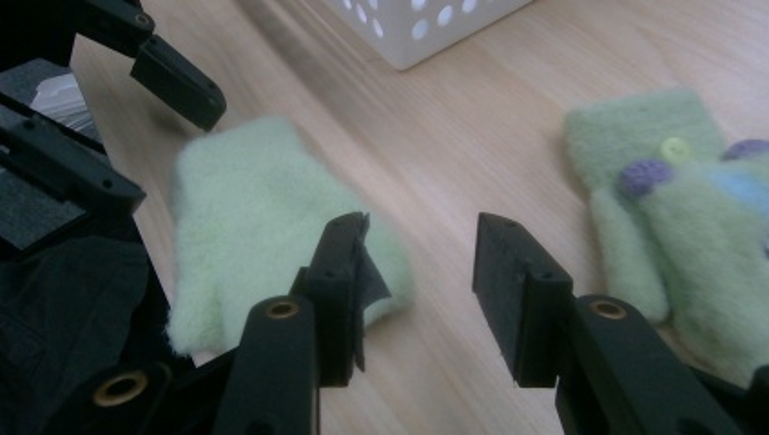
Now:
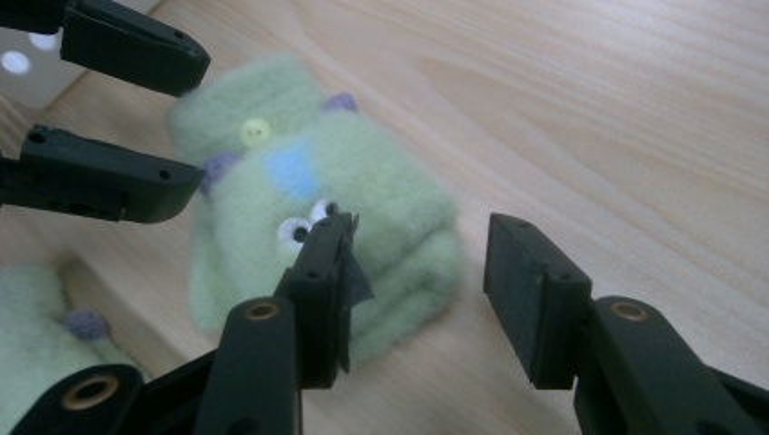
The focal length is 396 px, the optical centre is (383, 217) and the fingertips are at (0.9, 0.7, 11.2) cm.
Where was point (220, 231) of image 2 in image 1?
[682, 227]
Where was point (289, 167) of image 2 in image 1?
[749, 191]
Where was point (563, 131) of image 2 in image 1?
out of view
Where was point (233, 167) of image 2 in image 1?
[676, 175]
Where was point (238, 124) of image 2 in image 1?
[660, 138]
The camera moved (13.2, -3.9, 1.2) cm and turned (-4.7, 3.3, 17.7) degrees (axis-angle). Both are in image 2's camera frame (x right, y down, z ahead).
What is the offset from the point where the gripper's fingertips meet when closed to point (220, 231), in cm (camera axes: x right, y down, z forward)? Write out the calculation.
In image 1: (682, 227)
Lens distortion: small
Corrected for the turn = (682, 227) rotated by (4.7, -3.3, -17.7) degrees = (635, 110)
Shift in x = 635 - 220 = 415 px
Pixels from centre = 635 - 383 = 252 px
Depth = (focal length · move right - pixels from centre · move ahead) / shift = (396 · 13.2 - 252 · 1.2) / 415 = (5227.2 - 302.4) / 415 = 4924.8 / 415 = 11.9 cm
Right of the camera = (x - centre x) · depth / focal length = (220 - 383) · 11.9 / 396 = -4.9 cm
Down from the camera = (y - centre y) · depth / focal length = (231 - 217) · 11.9 / 396 = 0.4 cm
From the fingertips = (right, down, depth) - fingertips = (-4.9, 0.4, 11.9) - (0.9, 0.7, 11.2) = (-5.8, -0.3, 0.7) cm
Between the fingers? no
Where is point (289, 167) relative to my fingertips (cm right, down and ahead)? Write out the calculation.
In image 1: (749, 191)
Lens distortion: small
Corrected for the turn = (749, 191) rotated by (4.7, -3.3, -17.7) degrees = (687, 57)
Shift in x = 687 - 289 = 398 px
Pixels from centre = 687 - 383 = 304 px
Depth = (focal length · move right - pixels from centre · move ahead) / shift = (396 · 13.2 - 304 · 1.2) / 398 = (5227.2 - 364.8) / 398 = 4862.4 / 398 = 12.2 cm
Right of the camera = (x - centre x) · depth / focal length = (289 - 383) · 12.2 / 396 = -2.9 cm
Down from the camera = (y - centre y) · depth / focal length = (167 - 217) · 12.2 / 396 = -1.5 cm
From the fingertips = (right, down, depth) - fingertips = (-2.9, -1.5, 12.2) - (0.9, 0.7, 11.2) = (-3.8, -2.2, 1.0) cm
Between the fingers? no
